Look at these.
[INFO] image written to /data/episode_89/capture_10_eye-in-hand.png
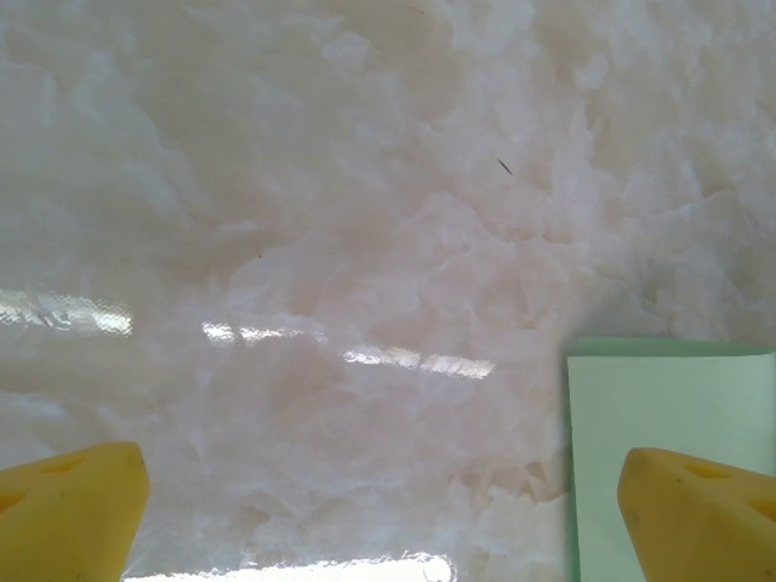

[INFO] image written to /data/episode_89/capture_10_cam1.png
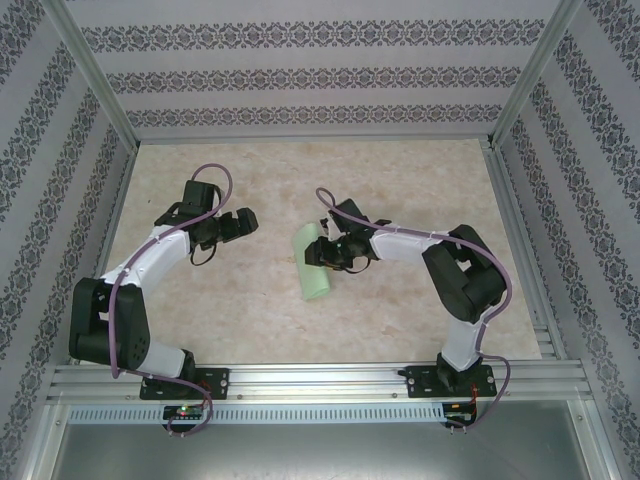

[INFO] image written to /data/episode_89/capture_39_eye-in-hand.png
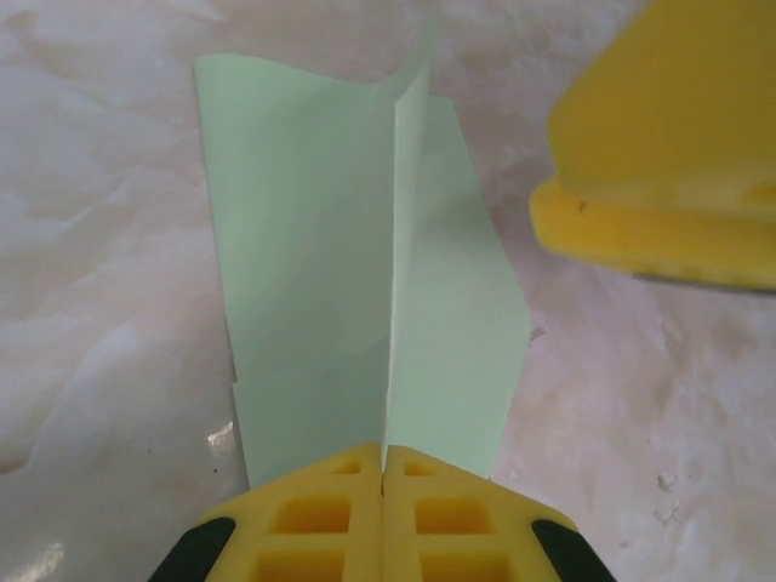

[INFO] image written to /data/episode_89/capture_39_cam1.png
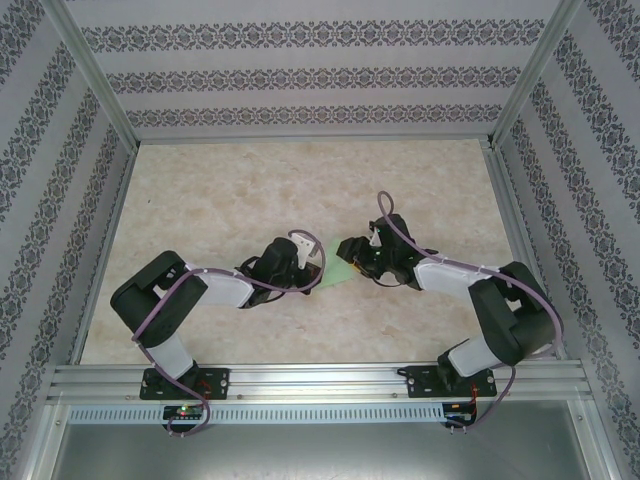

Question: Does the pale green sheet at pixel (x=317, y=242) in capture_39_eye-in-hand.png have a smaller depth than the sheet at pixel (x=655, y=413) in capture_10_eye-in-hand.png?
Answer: yes

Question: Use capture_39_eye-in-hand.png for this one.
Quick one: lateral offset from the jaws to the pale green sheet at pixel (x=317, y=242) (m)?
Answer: 0.019 m to the left

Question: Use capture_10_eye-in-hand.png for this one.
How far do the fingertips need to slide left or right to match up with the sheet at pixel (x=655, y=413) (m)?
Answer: 0.121 m to the right

